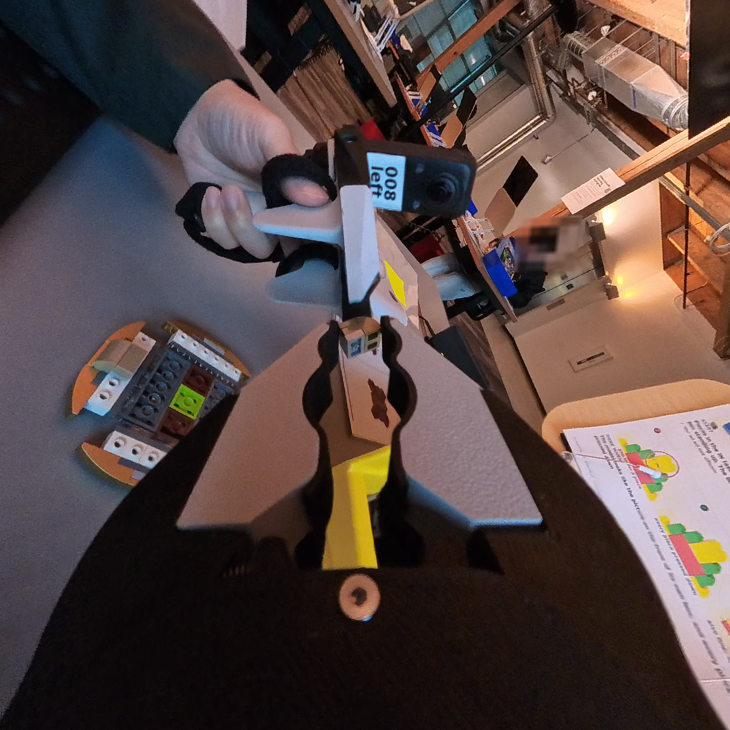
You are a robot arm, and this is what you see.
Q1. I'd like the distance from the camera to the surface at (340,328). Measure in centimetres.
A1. It's roughly 14.3 cm from the lens.

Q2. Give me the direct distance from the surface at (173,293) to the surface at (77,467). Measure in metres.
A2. Approximately 0.122 m.

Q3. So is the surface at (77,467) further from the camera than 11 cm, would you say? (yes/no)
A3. Yes.

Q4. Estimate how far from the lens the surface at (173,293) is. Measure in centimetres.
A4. Approximately 23.4 cm.

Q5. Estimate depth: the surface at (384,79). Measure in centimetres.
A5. About 141.1 cm from the camera.

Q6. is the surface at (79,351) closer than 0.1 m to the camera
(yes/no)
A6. No.

